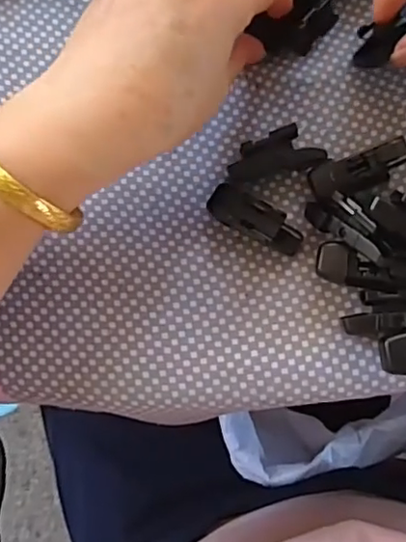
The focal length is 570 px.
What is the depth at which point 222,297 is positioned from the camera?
27.5cm

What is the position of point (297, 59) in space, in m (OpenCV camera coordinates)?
(0.047, -0.106, 0.275)

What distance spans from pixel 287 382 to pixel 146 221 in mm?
102

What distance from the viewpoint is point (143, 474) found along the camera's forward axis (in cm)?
48.0

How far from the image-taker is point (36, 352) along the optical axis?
0.283m

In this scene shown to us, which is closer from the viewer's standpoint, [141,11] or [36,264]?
[141,11]

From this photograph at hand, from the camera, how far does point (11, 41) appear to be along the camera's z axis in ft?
0.968

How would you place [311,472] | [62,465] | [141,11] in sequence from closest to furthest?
[141,11]
[311,472]
[62,465]

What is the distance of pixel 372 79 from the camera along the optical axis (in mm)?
271

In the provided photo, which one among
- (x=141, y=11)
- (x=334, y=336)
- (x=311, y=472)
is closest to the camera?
(x=141, y=11)

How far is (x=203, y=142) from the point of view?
28.2 cm

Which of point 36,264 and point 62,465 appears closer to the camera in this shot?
point 36,264

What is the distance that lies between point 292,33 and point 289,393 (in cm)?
17.5

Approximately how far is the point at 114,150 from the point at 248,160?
7.7cm

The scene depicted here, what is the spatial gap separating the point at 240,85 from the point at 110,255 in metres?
0.105

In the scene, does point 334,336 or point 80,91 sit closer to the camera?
point 80,91

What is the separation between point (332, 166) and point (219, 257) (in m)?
0.068

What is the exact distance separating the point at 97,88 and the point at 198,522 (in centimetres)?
37.7

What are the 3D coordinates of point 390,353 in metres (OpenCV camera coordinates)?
(0.080, 0.035, 0.245)

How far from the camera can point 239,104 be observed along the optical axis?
280 mm

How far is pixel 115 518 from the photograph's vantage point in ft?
1.608

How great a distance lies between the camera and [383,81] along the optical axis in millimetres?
271

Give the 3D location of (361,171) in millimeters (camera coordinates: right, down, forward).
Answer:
(72, -46, 254)
